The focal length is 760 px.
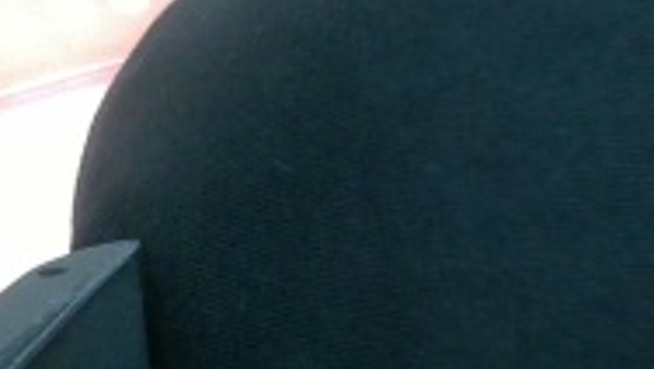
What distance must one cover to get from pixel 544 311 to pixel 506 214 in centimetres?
1.3

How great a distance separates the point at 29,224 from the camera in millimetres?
207

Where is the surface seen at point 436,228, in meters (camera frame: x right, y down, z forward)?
(0.014, 0.005, 0.092)

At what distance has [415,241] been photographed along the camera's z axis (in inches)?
3.57

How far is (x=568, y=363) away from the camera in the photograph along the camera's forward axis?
85 mm

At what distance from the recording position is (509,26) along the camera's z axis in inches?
3.47

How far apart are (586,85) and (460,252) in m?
0.025

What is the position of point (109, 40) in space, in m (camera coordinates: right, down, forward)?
(-0.059, -0.040, 0.222)

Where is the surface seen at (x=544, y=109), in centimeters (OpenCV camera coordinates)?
(2.7, -0.9, 9.0)

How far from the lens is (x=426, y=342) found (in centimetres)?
7.9

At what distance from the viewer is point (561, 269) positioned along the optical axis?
0.087m

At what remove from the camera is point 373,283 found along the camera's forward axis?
3.27 inches

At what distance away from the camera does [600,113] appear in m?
0.089

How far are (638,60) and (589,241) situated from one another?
2.2cm

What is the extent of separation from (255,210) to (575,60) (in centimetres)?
4.1

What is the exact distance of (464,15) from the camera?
0.291 ft

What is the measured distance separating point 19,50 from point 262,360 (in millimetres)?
162

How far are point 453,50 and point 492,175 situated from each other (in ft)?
0.052
